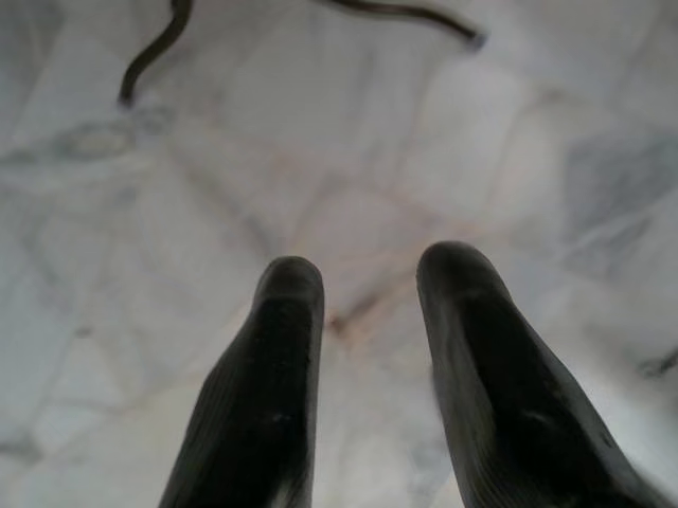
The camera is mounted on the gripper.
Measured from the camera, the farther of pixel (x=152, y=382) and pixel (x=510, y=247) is pixel (x=152, y=382).
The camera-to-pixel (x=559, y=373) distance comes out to 0.068 meters.
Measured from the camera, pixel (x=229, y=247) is 0.748 meters away.
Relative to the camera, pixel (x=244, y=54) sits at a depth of 0.817 meters.
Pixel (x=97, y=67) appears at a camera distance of 0.852 meters.
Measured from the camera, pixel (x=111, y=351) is 0.783 meters away.
